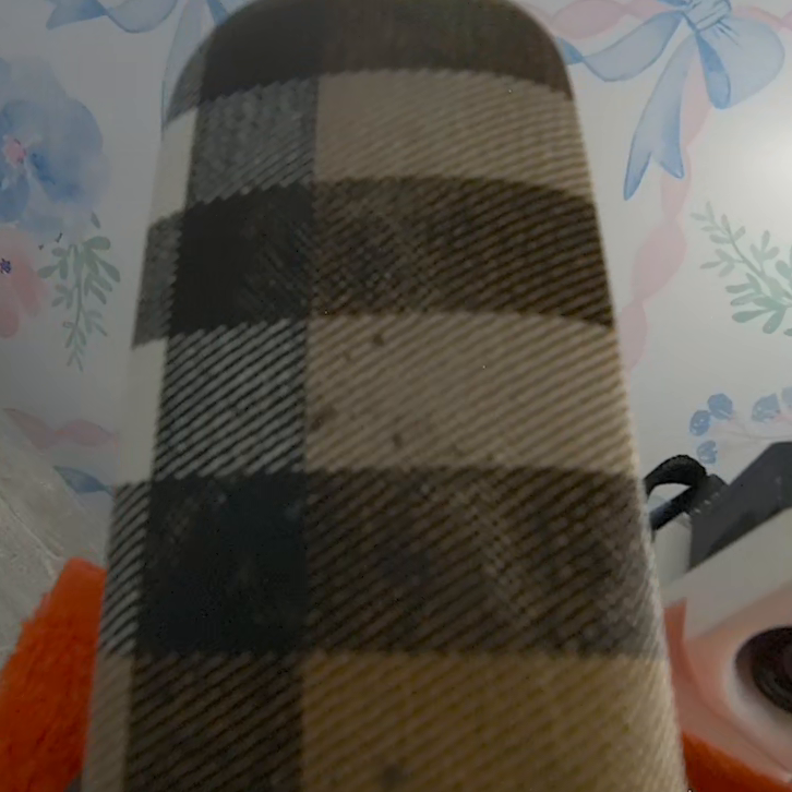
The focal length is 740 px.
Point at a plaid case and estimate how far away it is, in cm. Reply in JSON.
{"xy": [289, 658], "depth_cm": 6.7}
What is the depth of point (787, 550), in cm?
12.3
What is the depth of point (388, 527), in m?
0.071
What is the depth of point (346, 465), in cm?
7.3
